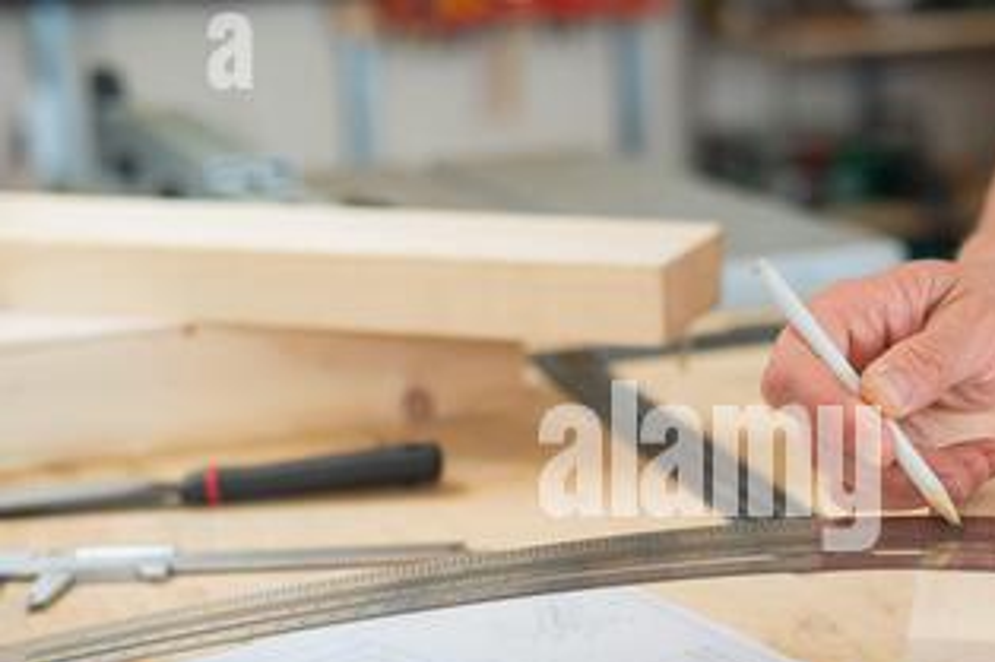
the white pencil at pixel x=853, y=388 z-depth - 110.9 centimetres
